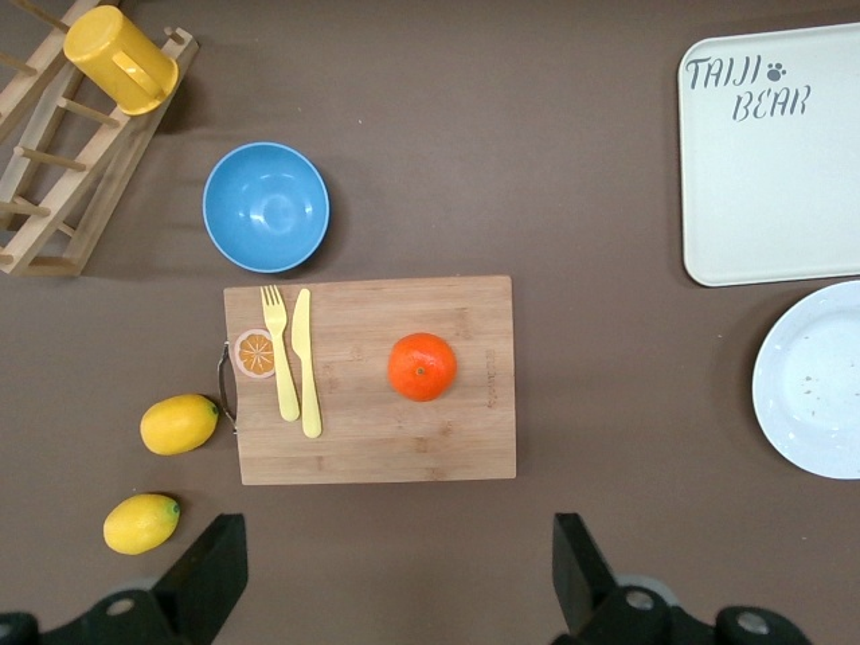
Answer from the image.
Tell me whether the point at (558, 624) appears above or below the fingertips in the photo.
below
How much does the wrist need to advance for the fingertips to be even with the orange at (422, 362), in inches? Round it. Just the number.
15
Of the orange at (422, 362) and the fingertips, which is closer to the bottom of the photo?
the fingertips
